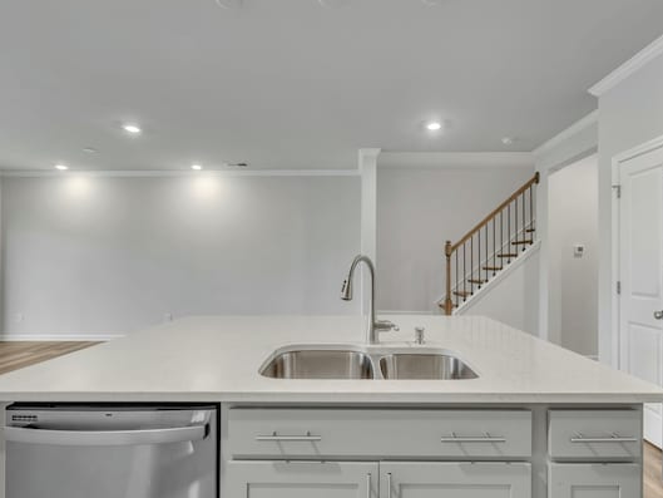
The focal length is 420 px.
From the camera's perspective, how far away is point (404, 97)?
3561 millimetres

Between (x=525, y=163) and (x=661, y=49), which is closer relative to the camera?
(x=661, y=49)

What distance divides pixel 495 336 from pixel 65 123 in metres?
4.56

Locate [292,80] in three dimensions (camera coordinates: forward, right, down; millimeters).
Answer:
(3273, -295, -1298)

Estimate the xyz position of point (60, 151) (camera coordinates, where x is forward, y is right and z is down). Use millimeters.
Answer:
(5475, -3414, -1233)

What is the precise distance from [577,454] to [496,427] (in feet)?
0.70

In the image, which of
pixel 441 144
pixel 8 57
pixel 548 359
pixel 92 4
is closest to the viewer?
pixel 548 359

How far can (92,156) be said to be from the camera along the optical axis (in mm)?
5745

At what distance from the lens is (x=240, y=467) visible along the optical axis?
1.10 metres

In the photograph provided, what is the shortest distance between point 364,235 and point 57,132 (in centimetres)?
357

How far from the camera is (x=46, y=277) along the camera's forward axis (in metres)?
6.67

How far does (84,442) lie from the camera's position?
3.49 ft

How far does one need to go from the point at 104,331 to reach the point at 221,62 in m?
5.24

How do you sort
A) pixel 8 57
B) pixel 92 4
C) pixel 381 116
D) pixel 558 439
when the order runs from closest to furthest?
pixel 558 439, pixel 92 4, pixel 8 57, pixel 381 116

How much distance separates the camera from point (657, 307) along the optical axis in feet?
8.66

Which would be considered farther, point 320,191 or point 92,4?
point 320,191

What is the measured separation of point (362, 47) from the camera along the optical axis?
273cm

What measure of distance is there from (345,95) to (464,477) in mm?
3140

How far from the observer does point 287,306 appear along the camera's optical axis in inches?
253

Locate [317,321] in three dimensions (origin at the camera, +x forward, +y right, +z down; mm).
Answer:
(2228, -70, 389)

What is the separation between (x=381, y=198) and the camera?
6.27 meters

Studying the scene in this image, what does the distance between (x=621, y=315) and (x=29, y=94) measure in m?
5.03
